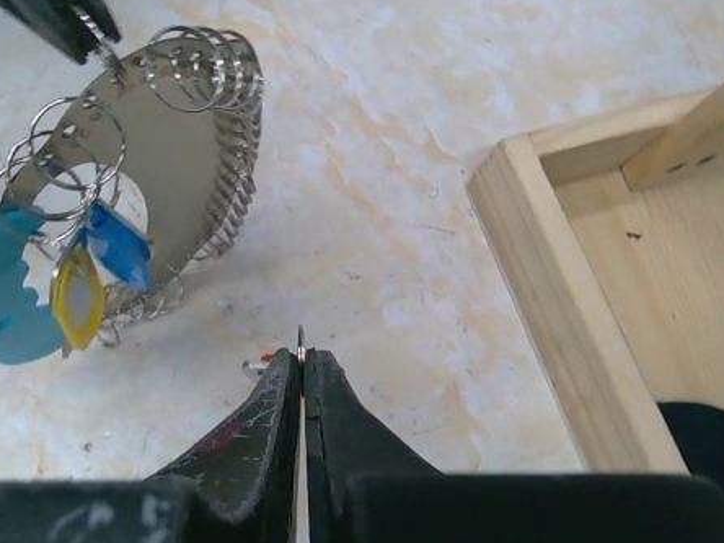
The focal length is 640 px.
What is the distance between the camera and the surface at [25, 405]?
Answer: About 27.6 centimeters.
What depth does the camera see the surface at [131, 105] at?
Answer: About 16.9 centimeters.
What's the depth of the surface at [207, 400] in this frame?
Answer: About 29.3 centimeters.
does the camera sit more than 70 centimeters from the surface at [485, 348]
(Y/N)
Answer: N.
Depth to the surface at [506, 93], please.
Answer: About 38.7 centimeters.
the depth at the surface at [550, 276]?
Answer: About 30.3 centimeters.
